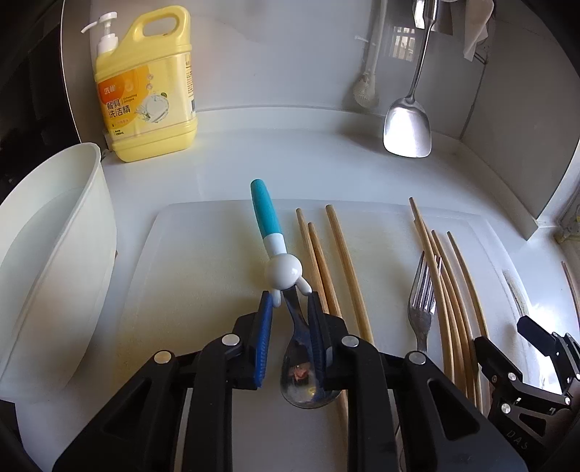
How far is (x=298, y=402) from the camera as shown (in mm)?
77

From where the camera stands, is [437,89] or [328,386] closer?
[328,386]

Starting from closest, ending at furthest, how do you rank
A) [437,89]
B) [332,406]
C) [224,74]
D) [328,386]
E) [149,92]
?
[328,386], [332,406], [149,92], [224,74], [437,89]

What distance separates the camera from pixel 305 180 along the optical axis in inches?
9.14

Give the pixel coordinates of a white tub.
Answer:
[54,254]

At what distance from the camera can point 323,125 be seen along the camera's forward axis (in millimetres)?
331

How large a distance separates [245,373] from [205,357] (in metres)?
0.015

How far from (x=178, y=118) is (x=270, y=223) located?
0.230 metres

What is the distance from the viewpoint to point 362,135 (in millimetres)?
343

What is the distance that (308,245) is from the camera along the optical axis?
158 mm

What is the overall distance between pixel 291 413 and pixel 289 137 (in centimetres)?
32.7

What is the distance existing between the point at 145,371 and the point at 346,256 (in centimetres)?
13.6

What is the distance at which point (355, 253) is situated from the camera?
0.160m

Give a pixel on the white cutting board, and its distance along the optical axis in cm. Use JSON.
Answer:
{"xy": [203, 261], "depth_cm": 14.7}

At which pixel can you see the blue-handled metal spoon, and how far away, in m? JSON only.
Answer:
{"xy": [303, 367], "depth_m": 0.087}

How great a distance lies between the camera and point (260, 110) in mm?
304

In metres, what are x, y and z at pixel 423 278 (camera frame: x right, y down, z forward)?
(0.097, 0.025, 0.139)

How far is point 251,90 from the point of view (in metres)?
0.285

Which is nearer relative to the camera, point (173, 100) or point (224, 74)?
point (173, 100)

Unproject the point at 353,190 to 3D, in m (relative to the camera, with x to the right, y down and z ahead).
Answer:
(0.069, -0.057, 0.228)
